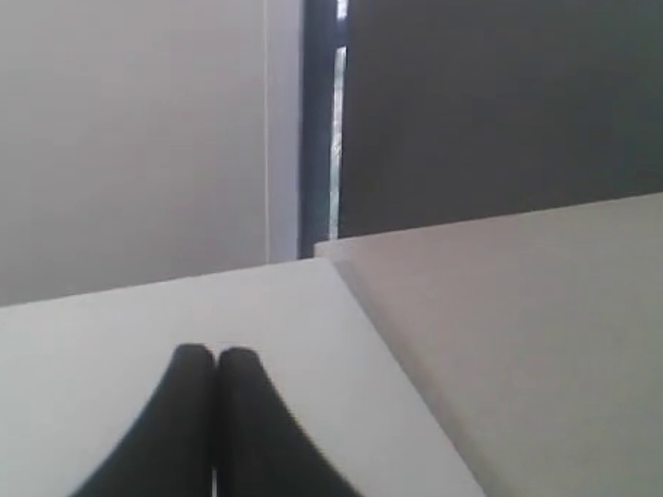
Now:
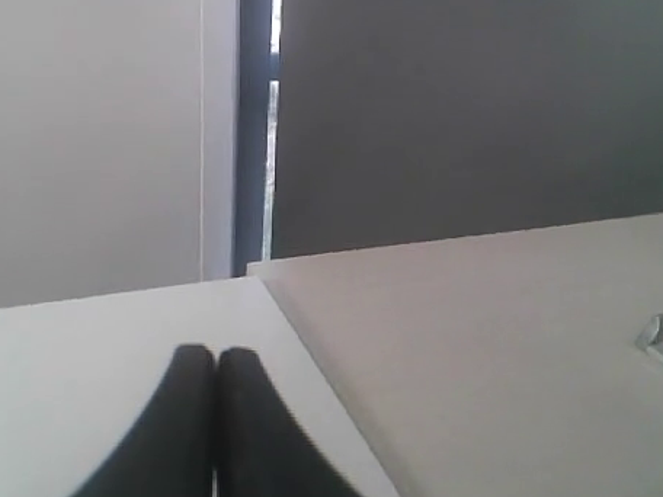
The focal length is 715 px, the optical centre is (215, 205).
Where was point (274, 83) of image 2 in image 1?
[341, 50]
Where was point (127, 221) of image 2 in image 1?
[193, 198]
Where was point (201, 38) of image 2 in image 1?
[263, 9]
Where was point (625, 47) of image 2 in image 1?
out of view
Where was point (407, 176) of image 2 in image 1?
[484, 144]
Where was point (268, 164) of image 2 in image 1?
[335, 137]
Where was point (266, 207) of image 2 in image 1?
[334, 180]
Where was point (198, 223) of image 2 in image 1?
[264, 198]
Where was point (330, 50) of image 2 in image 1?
[400, 15]
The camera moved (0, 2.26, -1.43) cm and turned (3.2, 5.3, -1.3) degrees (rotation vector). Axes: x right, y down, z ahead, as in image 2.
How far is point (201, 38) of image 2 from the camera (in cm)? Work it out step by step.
In image 1: (263, 9)
Lens distortion: small
With the camera's turn undone = (263, 9) rotated by (-3.2, -5.3, 1.3) degrees = (200, 52)
Parallax in y = 52 − 38 = 14 px
Pixels from centre = 52 − 205 = -153 px
Depth = (focal length × move down − pixels from centre × move ahead) / parallax = (715 × 2.26 − (-153) × (-1.43)) / 14 = (1615.9 − 218.79) / 14 = 1397.11 / 14 = 99.8 cm
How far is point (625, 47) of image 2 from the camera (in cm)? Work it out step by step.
In image 1: out of view, so can't triangulate
Depth by eye ≈ 110.9 cm
